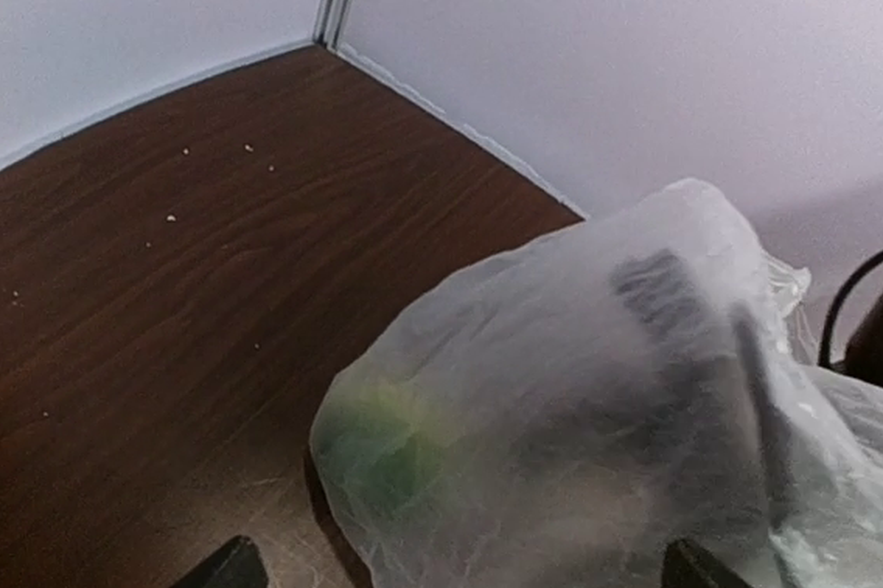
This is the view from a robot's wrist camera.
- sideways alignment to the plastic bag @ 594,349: Right: 4.2 cm.
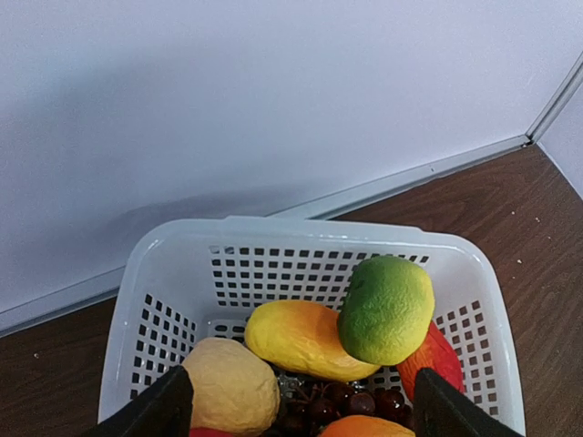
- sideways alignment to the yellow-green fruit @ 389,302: Right: 5.0 cm.
